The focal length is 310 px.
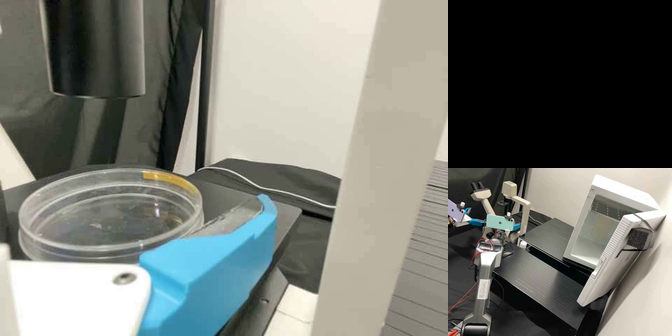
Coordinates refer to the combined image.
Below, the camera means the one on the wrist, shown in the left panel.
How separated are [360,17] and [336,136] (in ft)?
1.007

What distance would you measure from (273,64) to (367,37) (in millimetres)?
258

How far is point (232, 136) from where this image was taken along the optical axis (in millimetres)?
1099

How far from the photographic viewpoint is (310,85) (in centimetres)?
89.8

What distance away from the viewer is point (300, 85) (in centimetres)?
91.3

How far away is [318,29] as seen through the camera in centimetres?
84.1

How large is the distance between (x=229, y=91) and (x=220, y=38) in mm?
168

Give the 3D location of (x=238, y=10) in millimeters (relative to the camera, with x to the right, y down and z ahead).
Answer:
(43, -467, 940)

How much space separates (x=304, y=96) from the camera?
92.0 centimetres

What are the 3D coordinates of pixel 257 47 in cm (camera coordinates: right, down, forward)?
(10.2, -36.0, 94.6)

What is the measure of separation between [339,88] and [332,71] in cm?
4.7

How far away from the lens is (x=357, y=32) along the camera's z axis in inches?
31.25

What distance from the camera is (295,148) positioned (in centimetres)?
98.4

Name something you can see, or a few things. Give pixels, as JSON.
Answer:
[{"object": "clear round petri dish", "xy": [108, 213]}]

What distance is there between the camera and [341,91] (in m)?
0.861
